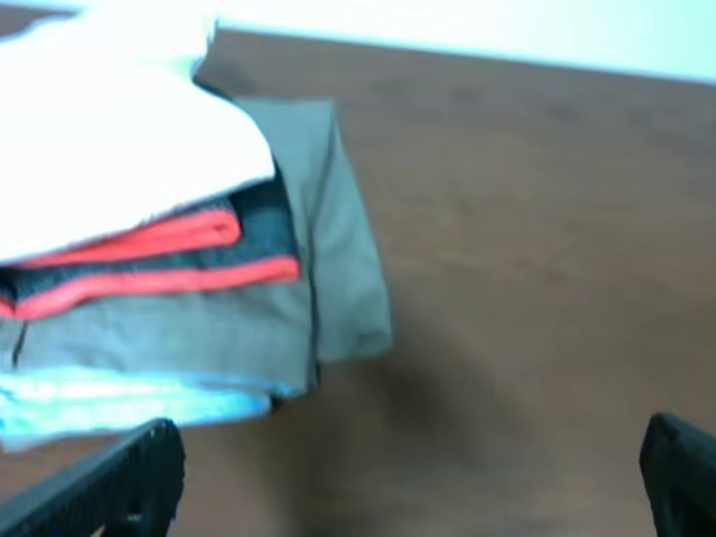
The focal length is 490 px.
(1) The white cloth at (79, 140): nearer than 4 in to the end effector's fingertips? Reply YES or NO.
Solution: NO
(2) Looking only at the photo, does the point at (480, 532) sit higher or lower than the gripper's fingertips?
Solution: lower
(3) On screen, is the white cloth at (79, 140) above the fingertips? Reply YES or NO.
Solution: YES
